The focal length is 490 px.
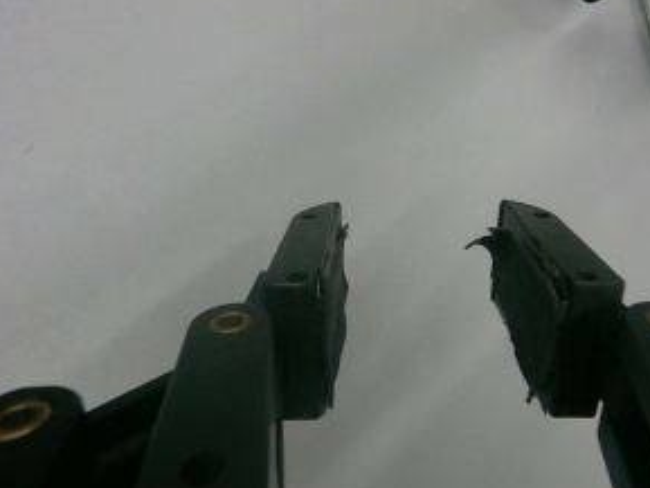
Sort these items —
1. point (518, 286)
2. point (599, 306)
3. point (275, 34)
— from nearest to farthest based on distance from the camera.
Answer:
point (599, 306), point (518, 286), point (275, 34)

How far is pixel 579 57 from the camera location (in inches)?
7.16

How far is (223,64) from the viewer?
17.9 cm

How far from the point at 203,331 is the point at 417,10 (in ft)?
0.53

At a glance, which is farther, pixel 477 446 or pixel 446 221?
pixel 446 221

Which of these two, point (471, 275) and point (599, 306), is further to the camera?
point (471, 275)

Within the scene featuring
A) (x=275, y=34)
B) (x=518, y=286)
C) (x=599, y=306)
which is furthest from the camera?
(x=275, y=34)

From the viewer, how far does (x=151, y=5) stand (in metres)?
0.19

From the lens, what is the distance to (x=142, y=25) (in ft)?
0.60

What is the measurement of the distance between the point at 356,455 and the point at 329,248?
7.6 centimetres

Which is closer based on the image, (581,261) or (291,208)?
(581,261)

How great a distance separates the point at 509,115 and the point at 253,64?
9.5 centimetres

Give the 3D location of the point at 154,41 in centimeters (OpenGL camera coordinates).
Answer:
(-6.0, 7.2, -18.1)

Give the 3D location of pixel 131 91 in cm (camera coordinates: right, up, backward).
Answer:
(-6.5, 5.2, -17.5)

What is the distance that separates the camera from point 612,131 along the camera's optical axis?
17.2 cm

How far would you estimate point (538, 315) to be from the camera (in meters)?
0.08

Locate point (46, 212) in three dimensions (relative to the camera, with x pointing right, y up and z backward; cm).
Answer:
(-8.5, 1.0, -16.2)

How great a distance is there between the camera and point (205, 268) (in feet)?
0.51

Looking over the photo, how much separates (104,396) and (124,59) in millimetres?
113

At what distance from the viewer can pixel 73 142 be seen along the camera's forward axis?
0.17 m

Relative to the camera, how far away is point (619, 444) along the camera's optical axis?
0.215 ft

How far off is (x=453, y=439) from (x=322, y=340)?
82mm
